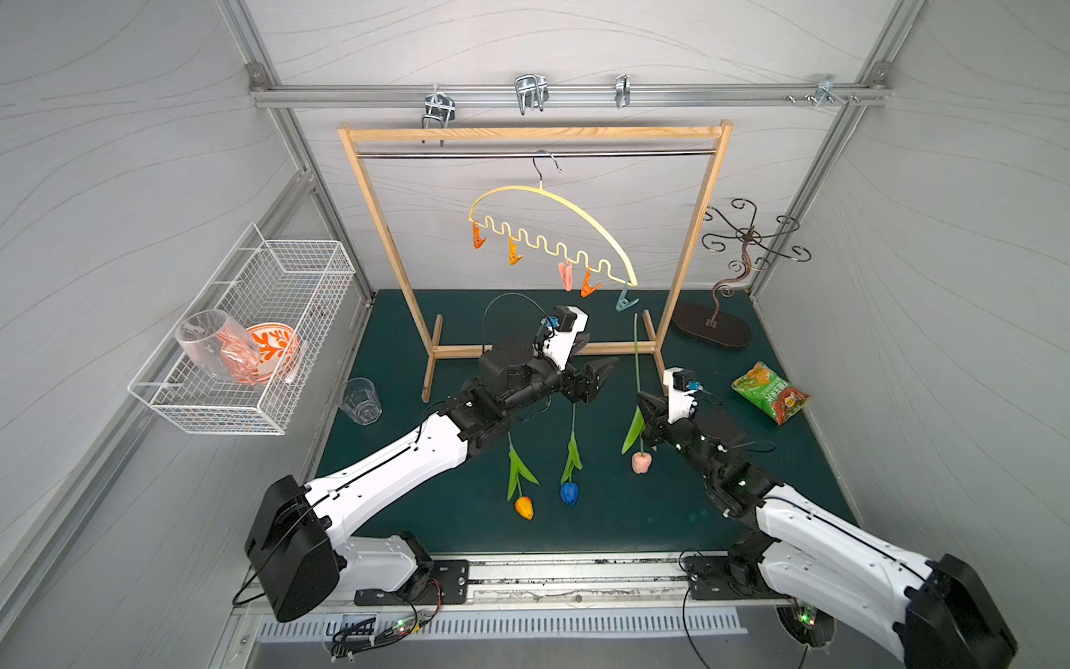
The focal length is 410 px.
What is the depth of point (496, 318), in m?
1.175
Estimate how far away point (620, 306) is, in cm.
76.5
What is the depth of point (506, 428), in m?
0.571
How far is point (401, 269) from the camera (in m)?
0.845
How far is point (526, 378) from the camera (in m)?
0.557
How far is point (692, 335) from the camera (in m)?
1.134
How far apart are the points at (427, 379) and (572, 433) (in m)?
0.382
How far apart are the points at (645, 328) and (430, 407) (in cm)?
75.8
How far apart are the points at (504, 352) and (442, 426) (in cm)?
12.5
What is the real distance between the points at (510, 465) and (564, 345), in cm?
40.9
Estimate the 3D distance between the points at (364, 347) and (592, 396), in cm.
75.0
